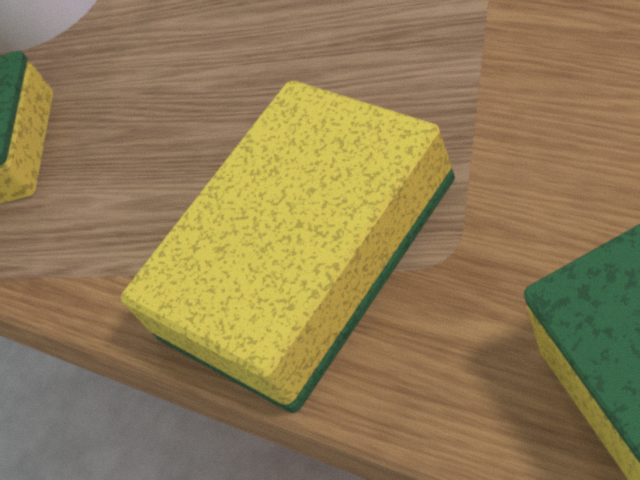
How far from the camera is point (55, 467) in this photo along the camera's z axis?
1.20 meters

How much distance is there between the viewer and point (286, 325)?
317 mm

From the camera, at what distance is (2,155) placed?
0.42 m

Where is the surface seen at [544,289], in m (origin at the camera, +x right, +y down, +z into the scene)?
(0.066, 0.015, 0.286)

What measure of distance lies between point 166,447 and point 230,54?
0.80 metres

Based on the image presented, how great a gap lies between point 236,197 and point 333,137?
42 millimetres

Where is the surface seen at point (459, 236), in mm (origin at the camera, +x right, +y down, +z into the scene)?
(51, -1, 353)

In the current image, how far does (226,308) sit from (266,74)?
0.14 metres

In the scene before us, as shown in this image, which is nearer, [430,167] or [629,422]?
[629,422]

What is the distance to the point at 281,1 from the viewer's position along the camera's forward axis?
45.9 centimetres

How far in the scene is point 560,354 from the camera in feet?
0.92

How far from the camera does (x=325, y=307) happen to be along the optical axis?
12.73 inches

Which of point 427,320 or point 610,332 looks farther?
point 427,320

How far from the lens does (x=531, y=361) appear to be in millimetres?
317

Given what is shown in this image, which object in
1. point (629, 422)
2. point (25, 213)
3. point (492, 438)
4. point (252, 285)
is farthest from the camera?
point (25, 213)

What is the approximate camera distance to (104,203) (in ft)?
1.38

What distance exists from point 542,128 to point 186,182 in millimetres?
149

